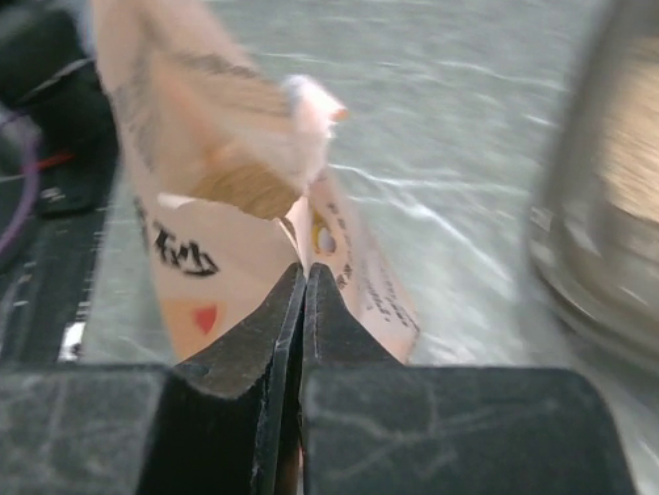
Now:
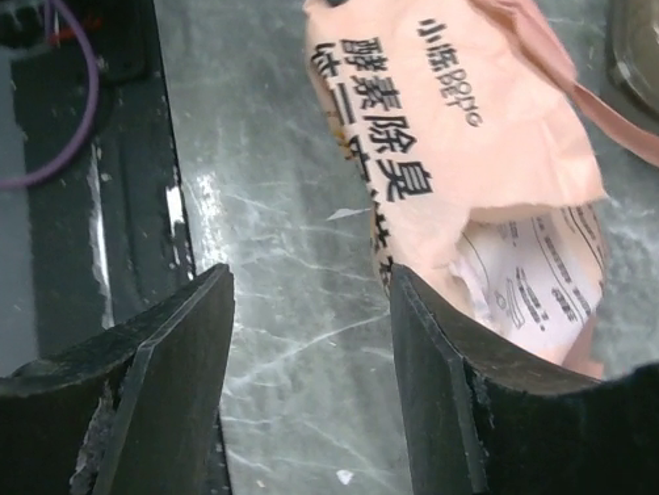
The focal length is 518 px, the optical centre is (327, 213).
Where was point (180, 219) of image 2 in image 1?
[72, 358]
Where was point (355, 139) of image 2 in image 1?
moved
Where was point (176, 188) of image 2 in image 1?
[79, 324]
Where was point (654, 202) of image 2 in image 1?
hidden
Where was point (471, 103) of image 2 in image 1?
moved
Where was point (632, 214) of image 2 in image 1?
hidden
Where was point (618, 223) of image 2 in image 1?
hidden
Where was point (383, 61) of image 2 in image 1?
moved
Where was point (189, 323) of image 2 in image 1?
on the gripper
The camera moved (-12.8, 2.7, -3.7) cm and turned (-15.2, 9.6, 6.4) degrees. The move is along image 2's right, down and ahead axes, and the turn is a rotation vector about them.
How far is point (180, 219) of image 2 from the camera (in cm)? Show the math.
Match in image 1: (72, 358)
Lens distortion: small
Without the rotation = (72, 358) rotated by (15.2, -9.6, -6.4) degrees = (-19, 258)
Disparity in x = -19 - 180 = -199 px
Pixels from centre = -19 - 327 = -346 px
Depth = (focal length * move right - pixels from centre * move ahead) / disparity = (518 * (-12.8) - (-346) * (-3.7)) / (-199) = (-6630.4 - 1280.2) / (-199) = -7910.6 / (-199) = 39.8 cm
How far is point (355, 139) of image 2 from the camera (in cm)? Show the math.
Match in image 1: it moved, so can't triangulate
Depth by eye ≈ 24.4 cm
